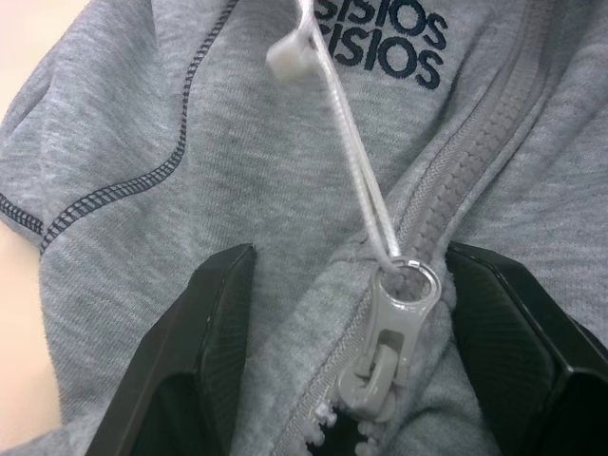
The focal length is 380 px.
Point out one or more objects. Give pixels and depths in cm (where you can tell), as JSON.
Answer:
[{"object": "thin white cord", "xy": [352, 161]}, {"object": "zip track", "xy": [485, 142], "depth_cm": 9.5}, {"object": "zip slider", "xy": [394, 333], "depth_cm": 7.2}]

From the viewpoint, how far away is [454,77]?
109 mm

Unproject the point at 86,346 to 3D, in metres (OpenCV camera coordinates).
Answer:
(-0.048, 0.026, 0.081)

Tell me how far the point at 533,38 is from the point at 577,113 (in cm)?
2.7

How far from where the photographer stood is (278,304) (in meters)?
0.099

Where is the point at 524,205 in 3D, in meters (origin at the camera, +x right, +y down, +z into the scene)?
(0.057, -0.006, 0.096)

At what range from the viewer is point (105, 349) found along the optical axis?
8.3 centimetres

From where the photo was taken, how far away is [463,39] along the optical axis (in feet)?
0.358

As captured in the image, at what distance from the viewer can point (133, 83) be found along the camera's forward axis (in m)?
0.116

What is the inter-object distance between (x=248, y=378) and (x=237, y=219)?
0.042 meters

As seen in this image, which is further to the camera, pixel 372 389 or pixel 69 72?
pixel 69 72

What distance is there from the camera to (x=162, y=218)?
10.2 cm

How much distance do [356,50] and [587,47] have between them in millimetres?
62

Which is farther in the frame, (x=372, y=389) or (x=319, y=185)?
(x=319, y=185)

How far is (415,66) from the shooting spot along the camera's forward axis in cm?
10.6

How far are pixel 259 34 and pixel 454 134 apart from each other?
6.4cm

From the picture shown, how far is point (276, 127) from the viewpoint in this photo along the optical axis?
10.4cm
